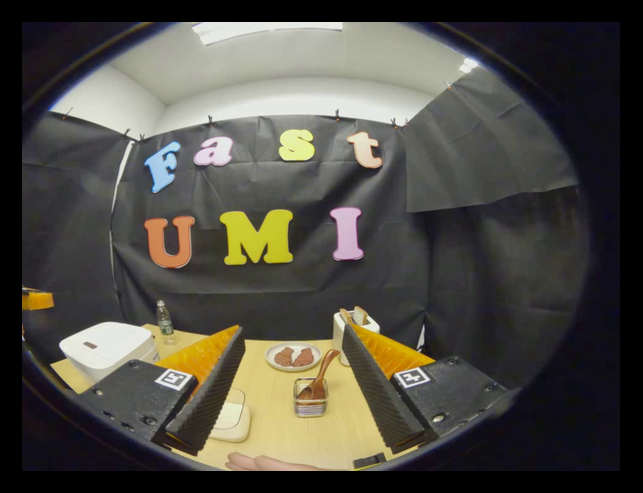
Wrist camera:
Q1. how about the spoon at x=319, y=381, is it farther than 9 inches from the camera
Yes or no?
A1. Yes.

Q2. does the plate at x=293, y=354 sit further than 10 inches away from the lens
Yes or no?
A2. Yes.

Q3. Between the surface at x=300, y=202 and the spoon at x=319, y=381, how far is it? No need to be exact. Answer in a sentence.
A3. The distance separating the spoon at x=319, y=381 and the surface at x=300, y=202 is roughly 35 inches.

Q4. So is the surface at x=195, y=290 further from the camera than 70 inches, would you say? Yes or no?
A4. No.

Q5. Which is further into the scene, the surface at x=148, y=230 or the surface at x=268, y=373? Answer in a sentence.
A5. Given the surface at x=148, y=230 and the surface at x=268, y=373, the farther one from the lens is the surface at x=148, y=230.

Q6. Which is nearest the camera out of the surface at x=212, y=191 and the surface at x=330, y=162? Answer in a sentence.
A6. Looking at the surface at x=212, y=191 and the surface at x=330, y=162, what sits nearer the lens is the surface at x=212, y=191.

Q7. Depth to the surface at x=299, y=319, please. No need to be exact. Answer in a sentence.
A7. Measured from the camera, the surface at x=299, y=319 is 38 inches away.

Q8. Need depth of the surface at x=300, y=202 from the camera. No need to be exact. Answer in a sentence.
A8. Judging by eye, the surface at x=300, y=202 is 40 inches from the camera.

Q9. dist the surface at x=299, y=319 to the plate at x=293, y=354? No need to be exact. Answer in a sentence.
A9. The straight-line distance between the surface at x=299, y=319 and the plate at x=293, y=354 is 14 inches.

